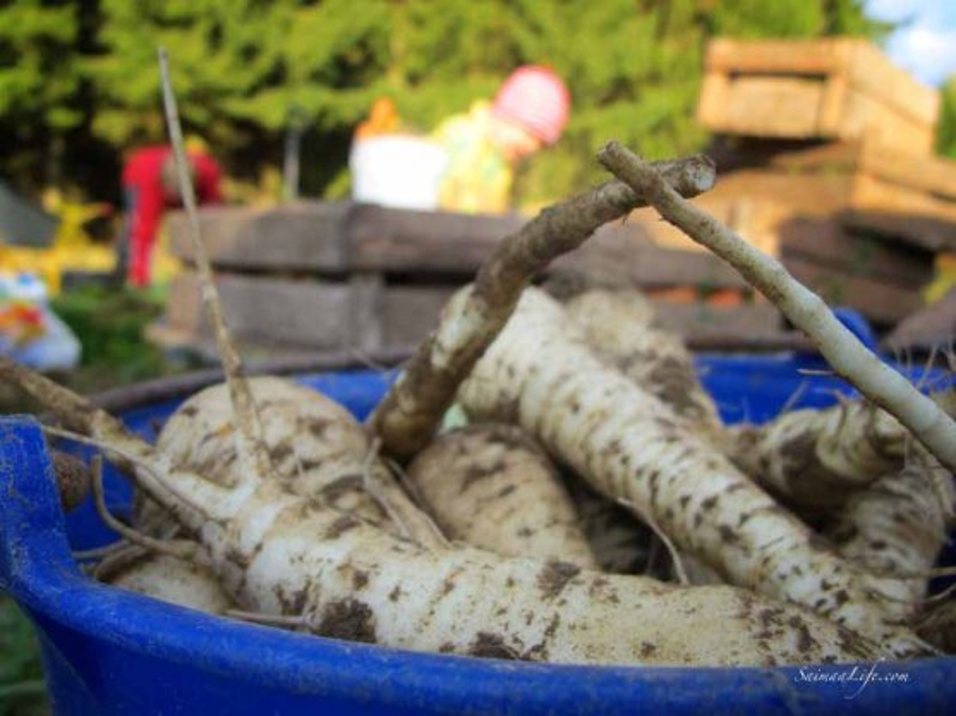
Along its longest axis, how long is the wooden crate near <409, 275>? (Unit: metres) 1.287 metres
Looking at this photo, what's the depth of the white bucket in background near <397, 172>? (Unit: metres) 3.607 metres
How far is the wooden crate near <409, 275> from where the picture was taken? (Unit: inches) 132.9 inches
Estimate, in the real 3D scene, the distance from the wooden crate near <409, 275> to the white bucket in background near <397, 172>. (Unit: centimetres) 34.8 centimetres
